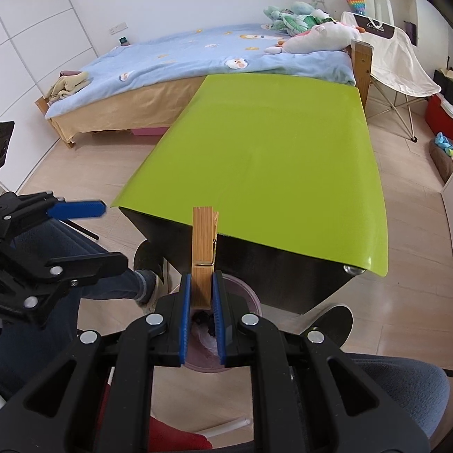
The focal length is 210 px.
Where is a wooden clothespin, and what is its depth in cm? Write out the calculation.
Position in the image: (204, 225)
Edge pixels: (199, 308), (206, 206)
Size in pixels = √((206 − 199)² + (308 − 206)²) = 102 px
Actual size ≈ 6.0 cm
Depth = focal length × actual size ÷ size in pixels = 210 × 6.0 ÷ 102 = 12.4 cm
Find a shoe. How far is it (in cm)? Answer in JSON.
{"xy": [335, 321], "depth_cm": 44.3}
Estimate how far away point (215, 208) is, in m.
0.310
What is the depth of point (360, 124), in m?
0.342
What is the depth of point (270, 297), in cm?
48.1
